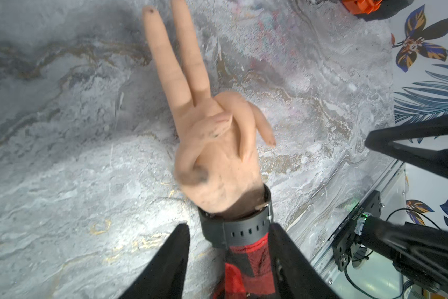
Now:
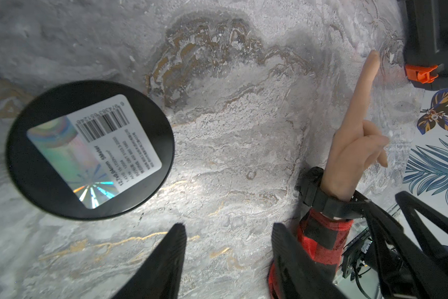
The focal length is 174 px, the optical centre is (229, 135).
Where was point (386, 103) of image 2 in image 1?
[328, 55]
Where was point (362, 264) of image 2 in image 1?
[362, 247]
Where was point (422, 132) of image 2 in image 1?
[405, 69]
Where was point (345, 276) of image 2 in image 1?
[341, 268]
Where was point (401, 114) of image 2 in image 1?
[360, 59]
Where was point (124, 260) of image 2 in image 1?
out of view
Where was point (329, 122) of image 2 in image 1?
hidden
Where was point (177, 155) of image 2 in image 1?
out of view
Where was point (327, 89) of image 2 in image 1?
hidden
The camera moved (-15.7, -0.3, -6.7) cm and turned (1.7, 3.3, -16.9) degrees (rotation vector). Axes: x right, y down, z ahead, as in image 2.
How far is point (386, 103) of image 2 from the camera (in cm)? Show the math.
In image 1: (328, 55)
Lens distortion: small, but non-square pixels can throw off triangulation
Depth ≈ 36.8 cm
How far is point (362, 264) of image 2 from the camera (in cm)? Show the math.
In image 1: (362, 247)
Lens distortion: small, but non-square pixels can throw off triangulation
Depth ≈ 45.8 cm
